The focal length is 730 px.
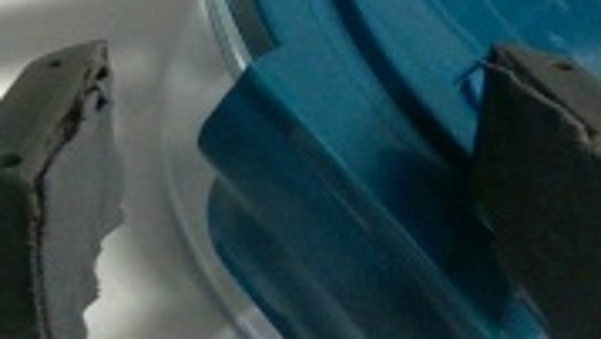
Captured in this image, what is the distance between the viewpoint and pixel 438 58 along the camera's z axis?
0.130 m

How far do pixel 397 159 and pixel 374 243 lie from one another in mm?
12

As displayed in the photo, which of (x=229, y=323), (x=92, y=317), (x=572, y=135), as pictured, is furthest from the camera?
(x=229, y=323)

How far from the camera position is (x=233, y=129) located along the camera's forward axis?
102 millimetres

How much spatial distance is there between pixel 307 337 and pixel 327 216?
3.0 centimetres

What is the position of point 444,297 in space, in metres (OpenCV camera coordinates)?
(0.016, 0.014, 0.086)

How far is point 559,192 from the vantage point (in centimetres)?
7.9

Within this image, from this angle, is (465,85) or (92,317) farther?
(92,317)

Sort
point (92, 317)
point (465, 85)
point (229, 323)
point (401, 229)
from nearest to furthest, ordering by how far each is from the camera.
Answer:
point (401, 229)
point (465, 85)
point (92, 317)
point (229, 323)

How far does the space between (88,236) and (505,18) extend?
0.357ft

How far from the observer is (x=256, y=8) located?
0.108 m

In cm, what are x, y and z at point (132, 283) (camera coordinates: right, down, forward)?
(-3.6, 2.4, 15.8)

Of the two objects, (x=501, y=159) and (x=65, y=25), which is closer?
(x=501, y=159)

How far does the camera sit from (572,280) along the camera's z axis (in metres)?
0.078

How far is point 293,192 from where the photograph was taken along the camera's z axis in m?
0.102

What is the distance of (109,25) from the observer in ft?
0.613

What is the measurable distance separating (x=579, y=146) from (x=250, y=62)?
0.158 feet

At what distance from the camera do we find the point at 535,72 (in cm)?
8.6

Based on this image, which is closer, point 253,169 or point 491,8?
point 253,169

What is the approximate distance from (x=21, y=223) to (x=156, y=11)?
13.9cm

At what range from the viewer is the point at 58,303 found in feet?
0.262

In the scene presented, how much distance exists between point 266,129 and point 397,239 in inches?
0.88

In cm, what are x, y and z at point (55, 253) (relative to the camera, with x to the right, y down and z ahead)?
(-2.6, 0.9, 7.8)
